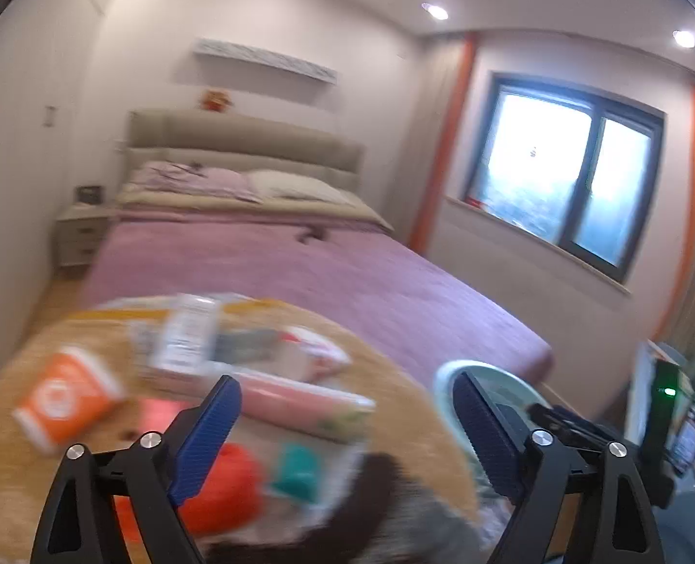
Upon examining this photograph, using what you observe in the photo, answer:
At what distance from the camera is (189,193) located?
135.0 centimetres

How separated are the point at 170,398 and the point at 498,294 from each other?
2.127 meters

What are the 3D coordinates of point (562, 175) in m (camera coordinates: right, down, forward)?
(1.507, -0.775, 1.604)

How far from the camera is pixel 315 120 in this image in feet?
7.223

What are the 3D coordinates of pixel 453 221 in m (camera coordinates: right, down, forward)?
(0.866, -0.504, 2.310)

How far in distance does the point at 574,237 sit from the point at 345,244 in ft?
5.019

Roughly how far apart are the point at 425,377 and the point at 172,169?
1.569 m

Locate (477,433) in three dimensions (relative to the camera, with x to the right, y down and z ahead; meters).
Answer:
(0.046, 0.053, 0.089)

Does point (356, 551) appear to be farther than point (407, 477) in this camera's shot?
No

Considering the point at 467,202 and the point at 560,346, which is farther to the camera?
the point at 467,202

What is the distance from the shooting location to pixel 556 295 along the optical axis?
1.586m

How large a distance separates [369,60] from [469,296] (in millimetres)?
2226

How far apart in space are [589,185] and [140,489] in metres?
2.289

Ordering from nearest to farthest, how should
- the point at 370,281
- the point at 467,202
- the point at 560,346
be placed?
the point at 370,281
the point at 560,346
the point at 467,202

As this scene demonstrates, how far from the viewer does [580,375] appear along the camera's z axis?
139.1 centimetres

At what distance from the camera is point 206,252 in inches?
41.71

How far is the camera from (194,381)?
25.2 cm

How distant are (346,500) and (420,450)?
0.352ft

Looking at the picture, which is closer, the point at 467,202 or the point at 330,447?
the point at 330,447

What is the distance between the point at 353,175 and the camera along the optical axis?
2450mm

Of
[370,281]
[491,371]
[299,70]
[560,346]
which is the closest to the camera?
[491,371]

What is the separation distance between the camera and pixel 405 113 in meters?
2.566

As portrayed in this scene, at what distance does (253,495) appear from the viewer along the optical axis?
16.5cm
